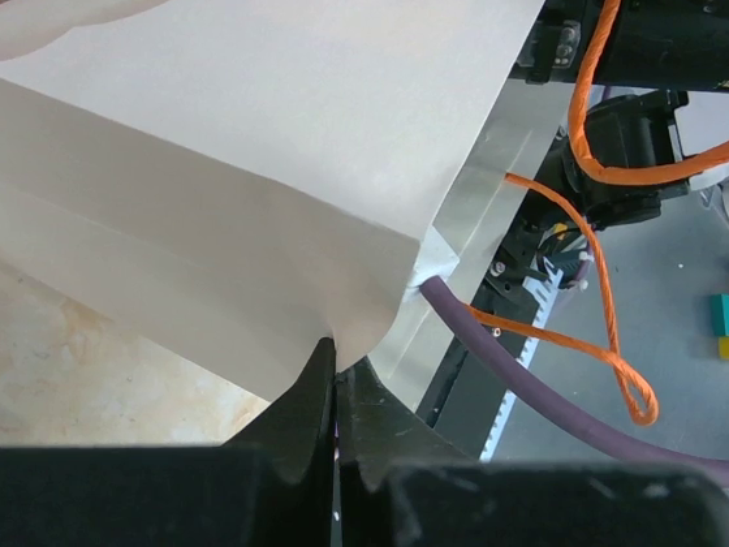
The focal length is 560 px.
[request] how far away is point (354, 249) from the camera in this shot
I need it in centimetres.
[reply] 10.8 cm
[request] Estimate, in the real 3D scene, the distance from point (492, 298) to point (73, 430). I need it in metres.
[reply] 0.328 m
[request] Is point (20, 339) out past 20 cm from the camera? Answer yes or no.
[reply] yes
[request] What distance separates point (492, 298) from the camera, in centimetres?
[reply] 47.8 cm
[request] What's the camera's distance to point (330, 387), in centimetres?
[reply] 10.6 cm
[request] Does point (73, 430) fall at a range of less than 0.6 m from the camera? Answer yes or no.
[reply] yes
